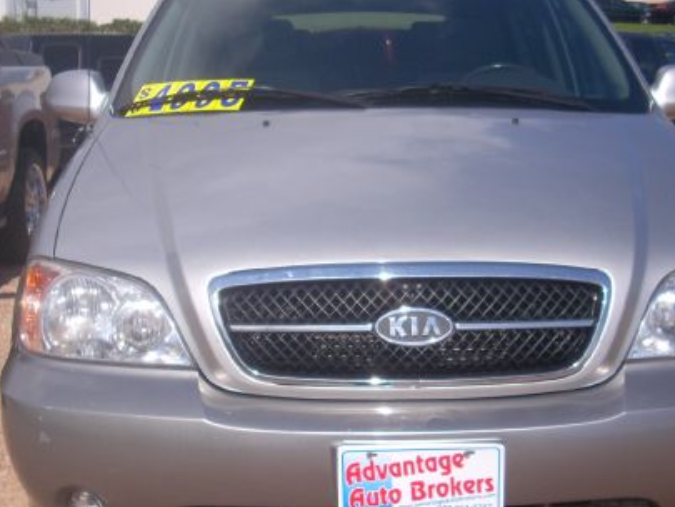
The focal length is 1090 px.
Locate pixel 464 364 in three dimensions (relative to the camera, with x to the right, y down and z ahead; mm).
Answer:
(290, 254, 2483)

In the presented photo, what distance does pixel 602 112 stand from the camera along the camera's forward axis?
3392 mm

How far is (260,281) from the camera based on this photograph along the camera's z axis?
2472 millimetres

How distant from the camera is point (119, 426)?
7.92 feet

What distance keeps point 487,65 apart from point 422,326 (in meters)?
1.53

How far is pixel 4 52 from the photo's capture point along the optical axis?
7.18 metres

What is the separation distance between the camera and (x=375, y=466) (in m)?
2.36

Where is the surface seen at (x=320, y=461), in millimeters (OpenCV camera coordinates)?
(-36, 449, 2355)

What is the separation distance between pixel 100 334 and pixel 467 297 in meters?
0.86

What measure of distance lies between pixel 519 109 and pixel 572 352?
3.65 feet

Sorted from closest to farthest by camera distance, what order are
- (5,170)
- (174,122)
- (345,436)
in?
(345,436) < (174,122) < (5,170)

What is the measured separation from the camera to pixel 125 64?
12.6 feet

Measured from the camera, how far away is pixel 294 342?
8.12ft

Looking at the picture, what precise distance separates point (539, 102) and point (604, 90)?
0.31m

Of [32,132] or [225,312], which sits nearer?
[225,312]

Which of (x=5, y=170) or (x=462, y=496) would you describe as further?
(x=5, y=170)

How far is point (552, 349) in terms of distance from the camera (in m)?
2.50

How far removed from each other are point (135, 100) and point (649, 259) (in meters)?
1.83

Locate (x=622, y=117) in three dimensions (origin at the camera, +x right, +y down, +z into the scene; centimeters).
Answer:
(88, -42, 336)

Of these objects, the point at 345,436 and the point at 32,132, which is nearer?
the point at 345,436

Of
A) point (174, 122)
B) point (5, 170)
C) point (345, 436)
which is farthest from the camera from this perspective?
point (5, 170)

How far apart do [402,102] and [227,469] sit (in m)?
1.47

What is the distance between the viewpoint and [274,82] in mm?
3590
